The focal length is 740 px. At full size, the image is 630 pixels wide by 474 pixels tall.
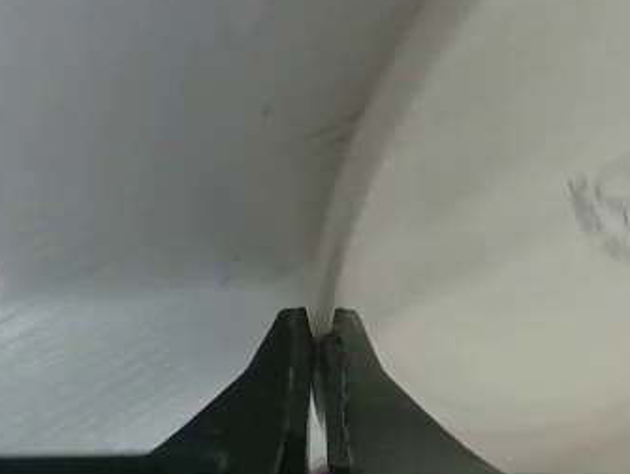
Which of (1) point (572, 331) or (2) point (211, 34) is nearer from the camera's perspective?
(2) point (211, 34)

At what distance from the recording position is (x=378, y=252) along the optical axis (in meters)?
0.152

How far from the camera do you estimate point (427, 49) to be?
0.451ft

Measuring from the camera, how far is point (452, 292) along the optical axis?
0.165 m

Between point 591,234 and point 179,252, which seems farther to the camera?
point 591,234

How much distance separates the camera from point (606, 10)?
0.465 ft

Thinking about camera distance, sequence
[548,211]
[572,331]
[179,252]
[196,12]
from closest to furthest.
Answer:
[196,12]
[179,252]
[548,211]
[572,331]

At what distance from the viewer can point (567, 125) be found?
15.3cm

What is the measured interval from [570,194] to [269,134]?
71 mm

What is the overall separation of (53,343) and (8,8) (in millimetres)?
63

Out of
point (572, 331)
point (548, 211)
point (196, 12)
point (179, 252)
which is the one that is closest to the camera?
point (196, 12)

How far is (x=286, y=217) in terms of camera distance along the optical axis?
5.86 inches

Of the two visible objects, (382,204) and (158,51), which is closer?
(158,51)

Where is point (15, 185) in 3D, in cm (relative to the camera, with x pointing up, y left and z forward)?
(0.9, 5.0, 12.3)

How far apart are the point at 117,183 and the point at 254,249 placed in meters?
0.032

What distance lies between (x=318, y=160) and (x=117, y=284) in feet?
0.150

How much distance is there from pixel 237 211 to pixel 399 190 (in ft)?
0.106

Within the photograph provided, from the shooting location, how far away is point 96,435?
0.157 m

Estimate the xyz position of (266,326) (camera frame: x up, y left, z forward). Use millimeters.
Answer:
(-19, 11, 161)

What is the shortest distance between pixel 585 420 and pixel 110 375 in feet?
0.443

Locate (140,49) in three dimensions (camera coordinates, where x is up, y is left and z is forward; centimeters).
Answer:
(3.1, 2.9, 12.1)

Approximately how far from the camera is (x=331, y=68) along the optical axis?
13.7 centimetres

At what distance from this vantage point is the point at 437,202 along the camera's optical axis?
0.495ft
